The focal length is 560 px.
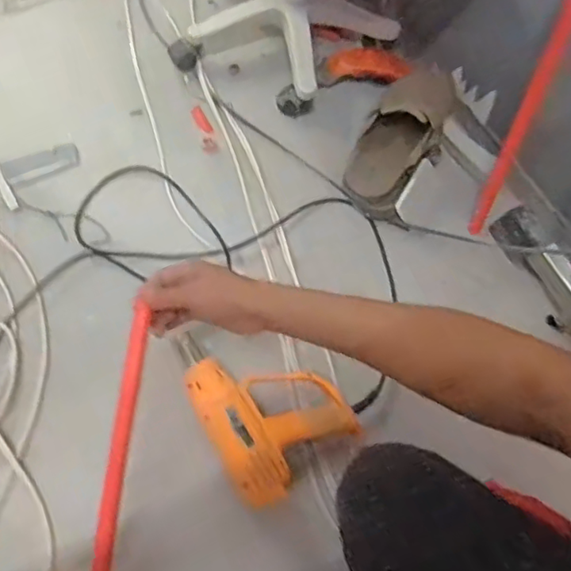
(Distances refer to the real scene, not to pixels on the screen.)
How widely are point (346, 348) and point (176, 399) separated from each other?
387mm

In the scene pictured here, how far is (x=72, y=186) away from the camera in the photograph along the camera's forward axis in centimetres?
90.5

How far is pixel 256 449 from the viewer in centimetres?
78.3

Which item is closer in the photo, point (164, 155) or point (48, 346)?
point (48, 346)

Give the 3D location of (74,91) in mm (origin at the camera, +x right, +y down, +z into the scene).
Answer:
(-404, -372, 976)

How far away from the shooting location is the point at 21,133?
91.8cm

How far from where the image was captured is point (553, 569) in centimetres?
46.9

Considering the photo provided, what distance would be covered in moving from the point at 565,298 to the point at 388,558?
0.64 meters

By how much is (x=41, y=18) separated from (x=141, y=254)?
24.24 inches

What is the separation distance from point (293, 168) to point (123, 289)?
1.216 ft

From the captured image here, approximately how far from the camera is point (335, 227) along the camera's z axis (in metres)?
0.98

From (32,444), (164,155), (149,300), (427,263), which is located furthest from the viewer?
(427,263)

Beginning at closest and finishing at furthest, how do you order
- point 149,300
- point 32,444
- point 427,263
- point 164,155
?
point 149,300 → point 32,444 → point 164,155 → point 427,263

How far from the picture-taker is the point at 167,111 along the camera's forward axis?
39.26 inches

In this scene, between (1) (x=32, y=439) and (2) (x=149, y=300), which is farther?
(1) (x=32, y=439)

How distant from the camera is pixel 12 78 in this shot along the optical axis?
3.176 ft

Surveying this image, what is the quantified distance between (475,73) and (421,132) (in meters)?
0.17

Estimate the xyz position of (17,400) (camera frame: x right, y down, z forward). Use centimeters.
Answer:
(-38.6, 16.8, 78.0)

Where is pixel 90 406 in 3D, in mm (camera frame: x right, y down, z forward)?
(-289, 177, 821)

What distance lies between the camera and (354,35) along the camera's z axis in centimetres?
114.6

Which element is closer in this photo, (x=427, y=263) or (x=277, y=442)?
(x=277, y=442)

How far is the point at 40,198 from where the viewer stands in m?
0.89

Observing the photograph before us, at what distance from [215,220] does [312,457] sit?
15.18 inches
